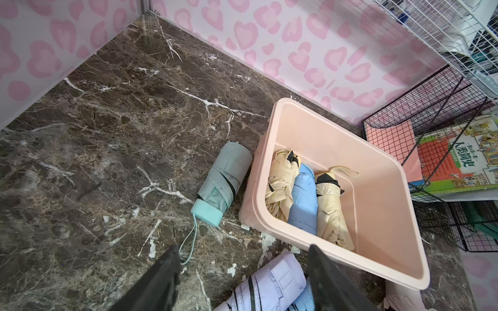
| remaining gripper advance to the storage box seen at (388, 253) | 13 cm |
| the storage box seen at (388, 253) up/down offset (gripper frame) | down: 19 cm |
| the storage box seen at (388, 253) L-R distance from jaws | right: 25 cm |
